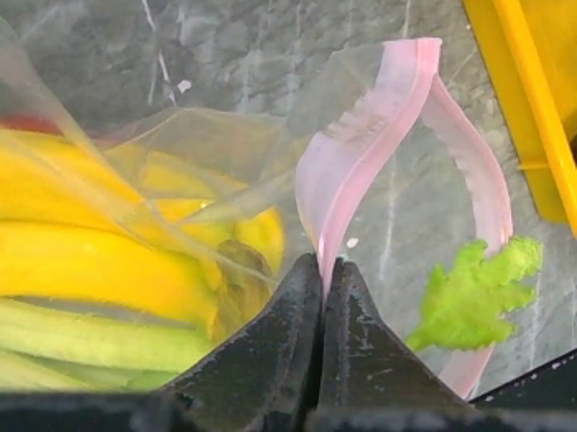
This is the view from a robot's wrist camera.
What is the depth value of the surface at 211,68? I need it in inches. 16.7 in.
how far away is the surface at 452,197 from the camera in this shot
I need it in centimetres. 48.0 cm.
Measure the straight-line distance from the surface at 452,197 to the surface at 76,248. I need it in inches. 10.6 in.
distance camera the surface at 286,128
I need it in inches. 17.0 in.
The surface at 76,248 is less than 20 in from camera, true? Yes.
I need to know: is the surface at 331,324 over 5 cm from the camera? Yes.
